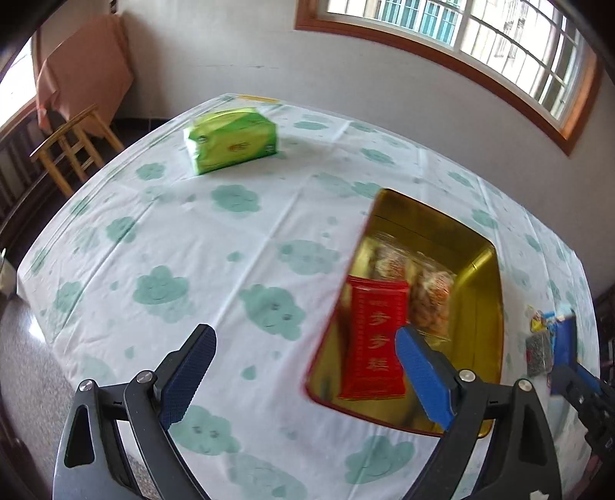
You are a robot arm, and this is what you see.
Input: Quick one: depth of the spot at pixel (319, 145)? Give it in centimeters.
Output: 38.5 cm.
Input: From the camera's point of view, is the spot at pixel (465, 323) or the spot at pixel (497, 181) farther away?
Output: The spot at pixel (497, 181).
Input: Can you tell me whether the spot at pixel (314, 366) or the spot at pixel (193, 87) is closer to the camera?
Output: The spot at pixel (314, 366).
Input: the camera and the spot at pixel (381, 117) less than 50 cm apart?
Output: No.
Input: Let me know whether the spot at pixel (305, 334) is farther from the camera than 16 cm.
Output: Yes.
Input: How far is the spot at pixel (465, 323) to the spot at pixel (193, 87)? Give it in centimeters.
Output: 181.8 cm.
